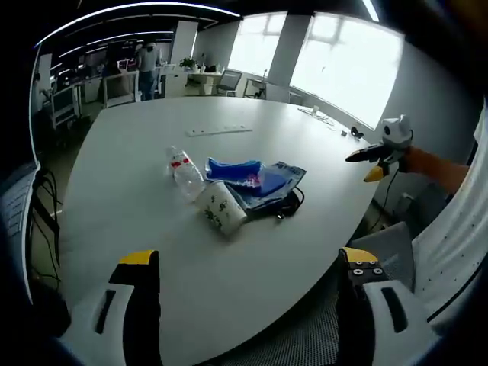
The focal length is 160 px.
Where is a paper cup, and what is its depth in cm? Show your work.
Pixel: (216, 201)
Opposite edges: (205, 189), (239, 226)
Size in the image = √((239 − 205)² + (226 − 189)²) = 50 px
True size ≈ 8.8 cm
Distance from the camera = focal length × true size ÷ size in the image = 160 × 8.8 ÷ 50 = 28.2 cm
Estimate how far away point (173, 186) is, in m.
0.344
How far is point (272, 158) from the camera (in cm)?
54.2
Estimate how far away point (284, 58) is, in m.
2.411
